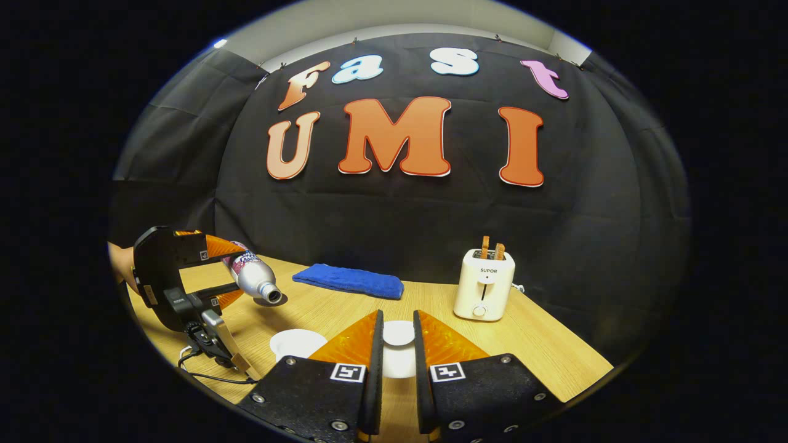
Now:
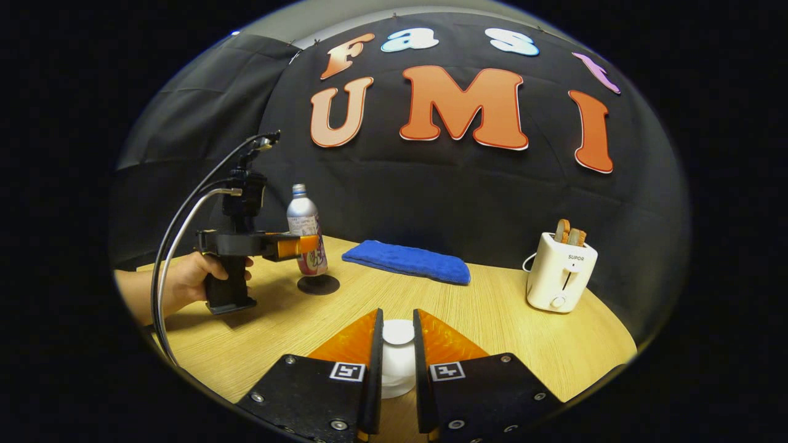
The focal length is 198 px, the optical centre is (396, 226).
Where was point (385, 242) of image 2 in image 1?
[331, 265]
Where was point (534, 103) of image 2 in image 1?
[460, 127]
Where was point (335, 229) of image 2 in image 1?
[288, 254]
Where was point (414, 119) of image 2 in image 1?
[350, 153]
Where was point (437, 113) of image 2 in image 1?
[369, 147]
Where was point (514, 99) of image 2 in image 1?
[439, 127]
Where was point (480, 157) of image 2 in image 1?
[408, 184]
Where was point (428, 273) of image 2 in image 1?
[363, 290]
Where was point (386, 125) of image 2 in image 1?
[329, 158]
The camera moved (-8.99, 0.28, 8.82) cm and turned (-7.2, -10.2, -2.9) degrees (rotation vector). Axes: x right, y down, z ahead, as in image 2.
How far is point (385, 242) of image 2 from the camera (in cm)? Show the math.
Match in image 1: (331, 265)
Lens distortion: too large to triangulate
Depth ≈ 72.8 cm
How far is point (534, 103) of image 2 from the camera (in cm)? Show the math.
Match in image 1: (460, 127)
Lens distortion: too large to triangulate
Depth ≈ 35.3 cm
